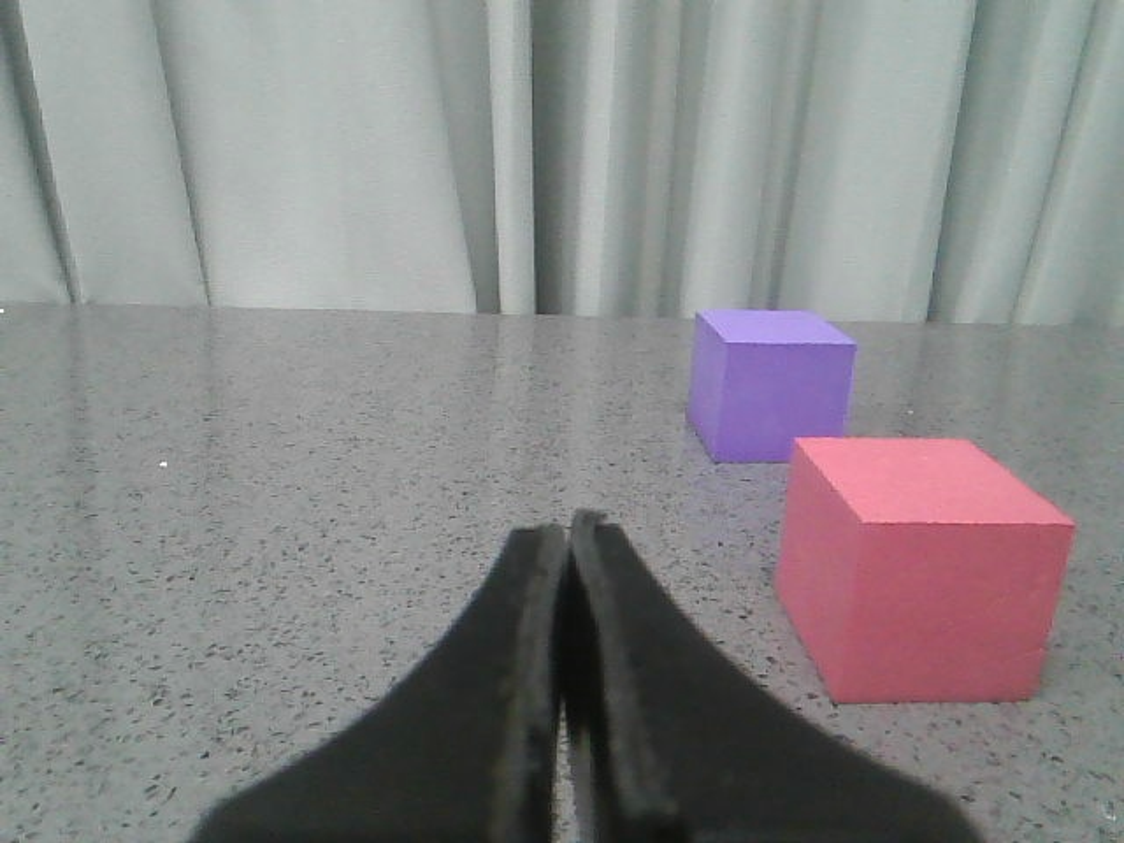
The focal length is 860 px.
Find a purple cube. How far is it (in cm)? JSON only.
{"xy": [770, 369], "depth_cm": 39.4}
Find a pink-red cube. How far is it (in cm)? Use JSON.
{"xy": [922, 562], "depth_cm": 23.7}
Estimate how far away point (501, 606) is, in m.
0.094
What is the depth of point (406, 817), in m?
0.057
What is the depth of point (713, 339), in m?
0.413
